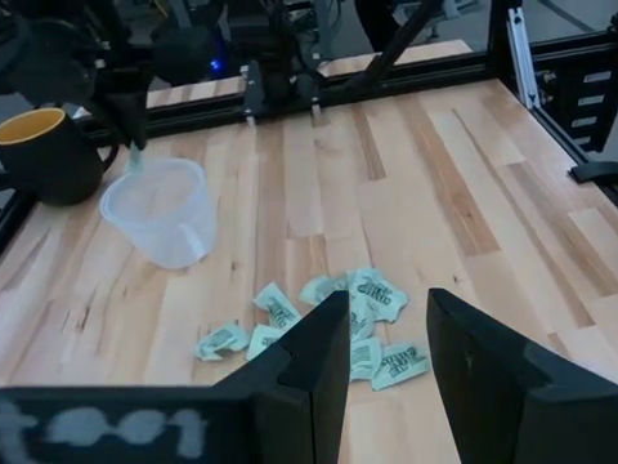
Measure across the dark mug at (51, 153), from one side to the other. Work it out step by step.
True size ~ 11.1 cm
Edge pixels: (19, 190), (76, 125)
Size in pixels = sqrt((76 - 19)**2 + (190 - 125)**2) = 86 px
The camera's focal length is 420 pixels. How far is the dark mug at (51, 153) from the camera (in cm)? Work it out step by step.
Distance = focal length * true size / size in pixels = 420 * 11.1 / 86 = 54.2 cm
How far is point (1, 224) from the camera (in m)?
0.531
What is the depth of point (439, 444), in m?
0.302
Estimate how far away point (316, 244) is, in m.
0.464
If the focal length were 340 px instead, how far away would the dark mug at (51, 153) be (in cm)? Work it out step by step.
Distance = focal length * true size / size in pixels = 340 * 11.1 / 86 = 43.9 cm
